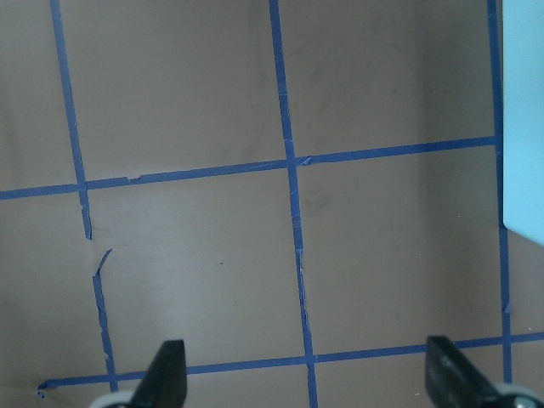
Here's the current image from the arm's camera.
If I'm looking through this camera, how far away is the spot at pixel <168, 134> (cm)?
It's roughly 45.6cm from the lens.
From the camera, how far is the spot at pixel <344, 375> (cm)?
Roughly 49.0cm.
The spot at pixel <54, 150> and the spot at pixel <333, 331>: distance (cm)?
My estimate is 39.5cm.
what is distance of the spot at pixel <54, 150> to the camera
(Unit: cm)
Looks like 46.0cm.
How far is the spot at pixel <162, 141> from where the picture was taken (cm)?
Looks like 45.7cm.
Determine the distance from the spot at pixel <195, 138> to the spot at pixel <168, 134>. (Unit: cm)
~3.1cm
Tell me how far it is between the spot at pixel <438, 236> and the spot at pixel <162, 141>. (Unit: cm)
About 34.0cm apart.
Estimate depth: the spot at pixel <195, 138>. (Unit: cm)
45.6cm.
